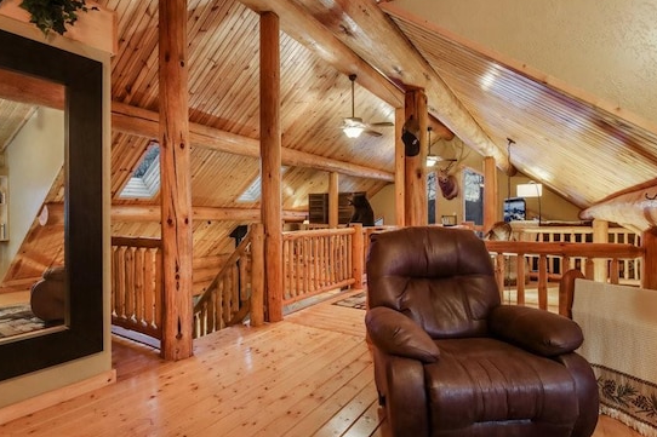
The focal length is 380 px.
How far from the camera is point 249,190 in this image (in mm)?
7958

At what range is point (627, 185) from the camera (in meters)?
2.92

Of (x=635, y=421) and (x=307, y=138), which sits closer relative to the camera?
(x=635, y=421)

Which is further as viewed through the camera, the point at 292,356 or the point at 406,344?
the point at 292,356

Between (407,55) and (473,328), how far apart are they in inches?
103

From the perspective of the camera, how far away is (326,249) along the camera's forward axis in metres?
4.93

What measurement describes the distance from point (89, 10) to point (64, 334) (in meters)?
1.93

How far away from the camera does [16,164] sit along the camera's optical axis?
12.4 feet

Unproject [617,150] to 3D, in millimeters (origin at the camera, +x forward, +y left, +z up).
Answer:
(2336, -1722, 405)

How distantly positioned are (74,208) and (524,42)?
8.86 ft

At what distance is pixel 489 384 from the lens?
1.55m

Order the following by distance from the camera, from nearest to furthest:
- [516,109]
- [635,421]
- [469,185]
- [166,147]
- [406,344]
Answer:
[406,344]
[635,421]
[166,147]
[516,109]
[469,185]

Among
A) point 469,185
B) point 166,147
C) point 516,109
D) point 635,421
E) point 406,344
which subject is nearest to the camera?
point 406,344

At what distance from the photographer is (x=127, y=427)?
1.86 m

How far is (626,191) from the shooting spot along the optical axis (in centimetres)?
299

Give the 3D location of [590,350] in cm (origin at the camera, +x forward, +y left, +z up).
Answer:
(221, -149, -75)

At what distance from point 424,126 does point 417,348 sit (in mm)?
3134

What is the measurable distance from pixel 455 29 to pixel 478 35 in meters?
0.19

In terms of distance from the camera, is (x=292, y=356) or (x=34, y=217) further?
(x=34, y=217)

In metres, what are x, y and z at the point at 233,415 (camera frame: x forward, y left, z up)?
(2.00, 0.51, -1.06)

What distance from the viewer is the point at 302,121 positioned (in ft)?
23.0

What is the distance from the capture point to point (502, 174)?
10.2 m

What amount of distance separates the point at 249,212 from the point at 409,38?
5232 millimetres
